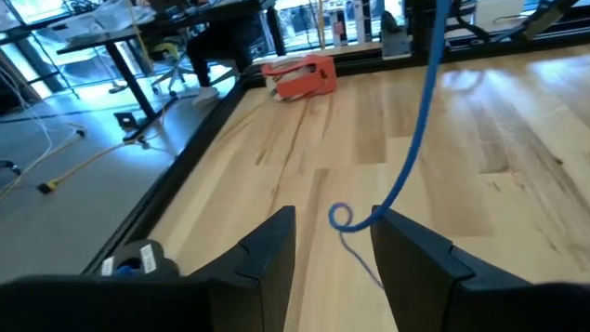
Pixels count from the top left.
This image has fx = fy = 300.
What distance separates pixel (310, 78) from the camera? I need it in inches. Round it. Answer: 21
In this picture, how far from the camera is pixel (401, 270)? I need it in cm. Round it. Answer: 8
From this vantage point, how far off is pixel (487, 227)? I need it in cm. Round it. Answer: 26
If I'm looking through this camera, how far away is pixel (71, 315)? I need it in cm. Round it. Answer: 4
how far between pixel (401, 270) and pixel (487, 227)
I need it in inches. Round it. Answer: 9
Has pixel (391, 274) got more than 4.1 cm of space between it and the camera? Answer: Yes.
